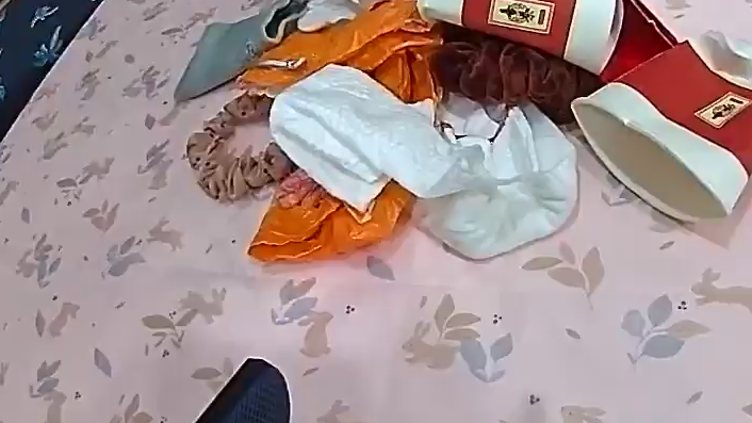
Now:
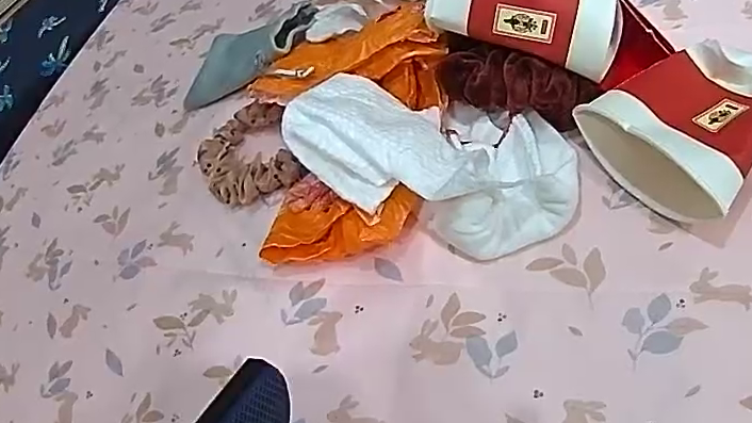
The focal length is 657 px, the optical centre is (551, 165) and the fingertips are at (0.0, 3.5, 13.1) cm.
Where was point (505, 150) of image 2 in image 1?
[501, 145]
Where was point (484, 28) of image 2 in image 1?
[478, 18]
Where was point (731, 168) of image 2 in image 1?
[735, 165]
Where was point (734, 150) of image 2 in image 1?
[738, 146]
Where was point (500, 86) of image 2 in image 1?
[496, 78]
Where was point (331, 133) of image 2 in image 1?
[321, 127]
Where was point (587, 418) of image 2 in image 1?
out of view
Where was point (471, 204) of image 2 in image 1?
[465, 201]
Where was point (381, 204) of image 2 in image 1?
[372, 201]
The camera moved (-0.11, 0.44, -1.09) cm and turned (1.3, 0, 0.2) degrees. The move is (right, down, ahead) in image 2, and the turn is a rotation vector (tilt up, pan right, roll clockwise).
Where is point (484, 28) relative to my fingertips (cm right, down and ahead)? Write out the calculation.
In image 1: (478, 18)
Lens distortion: small
Without the rotation = (478, 18) rotated by (-1.3, 0, -0.2) degrees = (478, 34)
Parallax in x = 478 - 484 = -6 px, too small to triangulate
Depth ≈ 29.9 cm
Right of the camera = (x - centre x) · depth / focal length = (484 - 551) · 29.9 / 657 = -3.0 cm
Down from the camera = (y - centre y) · depth / focal length = (28 - 165) · 29.9 / 657 = -6.2 cm
From the fingertips = (right, down, depth) - fingertips = (-3.0, -6.2, 29.9) - (0.0, 3.5, 13.1) = (-3.0, -9.7, 16.8) cm
Between the fingers? no
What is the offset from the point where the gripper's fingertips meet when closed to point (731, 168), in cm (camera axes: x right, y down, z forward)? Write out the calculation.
In image 1: (735, 165)
Lens distortion: small
Without the rotation = (735, 165) rotated by (-1.3, 0, -0.2) degrees = (735, 179)
Parallax in y = 179 - 168 = 11 px
Pixels from centre = 179 - 165 = 14 px
Depth = (focal length · move down - pixels from centre · move ahead) / parallax = (657 · 0.44 - 14 · (-1.09)) / 11 = (289.08 - (-15.26)) / 11 = 304.34 / 11 = 27.7 cm
Right of the camera ≈ 7.8 cm
Down from the camera ≈ 0.2 cm
From the fingertips = (right, down, depth) - fingertips = (7.8, 0.2, 27.7) - (0.0, 3.5, 13.1) = (7.8, -3.3, 14.6) cm
Between the fingers? no
